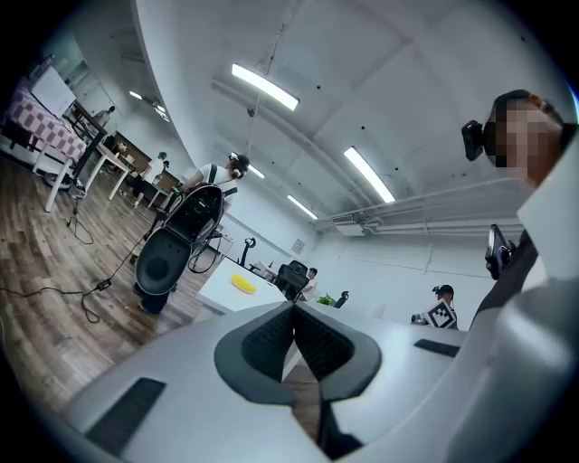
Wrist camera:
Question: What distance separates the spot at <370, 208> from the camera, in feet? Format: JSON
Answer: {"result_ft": 9.4}

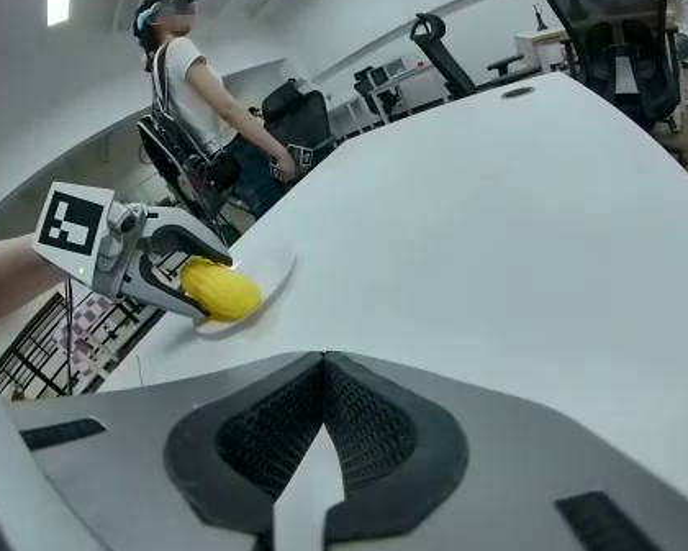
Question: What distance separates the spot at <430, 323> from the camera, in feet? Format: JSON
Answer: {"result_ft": 0.5}

